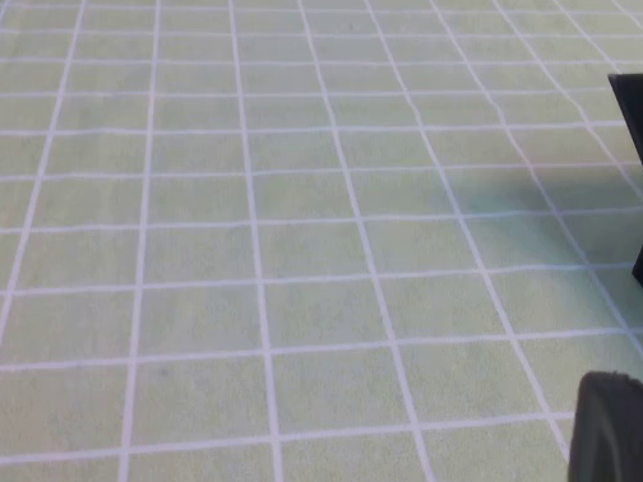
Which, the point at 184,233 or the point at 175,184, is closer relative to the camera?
the point at 184,233

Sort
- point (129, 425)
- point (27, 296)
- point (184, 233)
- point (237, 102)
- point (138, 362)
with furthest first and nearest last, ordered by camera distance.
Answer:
1. point (237, 102)
2. point (184, 233)
3. point (27, 296)
4. point (138, 362)
5. point (129, 425)

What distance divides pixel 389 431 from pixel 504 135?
8.46 inches

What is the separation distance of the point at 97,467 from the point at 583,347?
18.1 cm

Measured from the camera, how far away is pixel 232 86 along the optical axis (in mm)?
444

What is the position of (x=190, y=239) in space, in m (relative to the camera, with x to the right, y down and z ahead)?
(-0.056, -0.001, 0.334)

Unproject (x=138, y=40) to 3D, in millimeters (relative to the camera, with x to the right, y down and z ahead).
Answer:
(-112, -123, 483)

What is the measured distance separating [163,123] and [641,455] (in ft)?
1.17

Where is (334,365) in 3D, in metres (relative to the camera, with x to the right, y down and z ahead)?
(0.005, 0.046, 0.280)

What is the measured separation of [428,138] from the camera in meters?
0.41

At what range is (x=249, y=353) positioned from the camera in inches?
11.12

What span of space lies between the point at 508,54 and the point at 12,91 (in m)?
0.30

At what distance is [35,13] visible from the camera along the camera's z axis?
0.50 meters

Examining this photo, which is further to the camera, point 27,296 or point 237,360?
point 27,296

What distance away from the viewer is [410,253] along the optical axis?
33.3cm

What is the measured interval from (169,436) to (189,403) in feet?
0.05

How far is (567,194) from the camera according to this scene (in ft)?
1.23

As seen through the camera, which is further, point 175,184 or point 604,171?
point 604,171

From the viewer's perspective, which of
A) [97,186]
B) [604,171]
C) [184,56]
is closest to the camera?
[97,186]

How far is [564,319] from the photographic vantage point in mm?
305

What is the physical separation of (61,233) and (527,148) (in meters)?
0.24

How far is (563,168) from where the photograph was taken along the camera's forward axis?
394mm

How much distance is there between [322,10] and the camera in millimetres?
535
